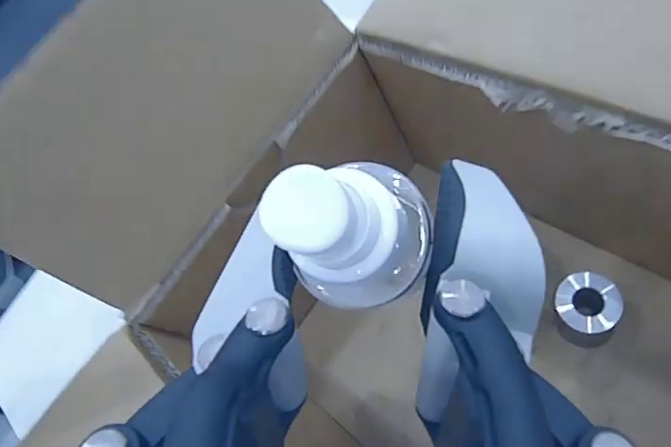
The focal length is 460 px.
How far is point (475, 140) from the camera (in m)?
0.32
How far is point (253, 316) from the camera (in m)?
0.09
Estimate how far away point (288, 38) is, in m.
0.28
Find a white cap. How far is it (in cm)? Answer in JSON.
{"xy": [336, 222], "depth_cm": 8.9}
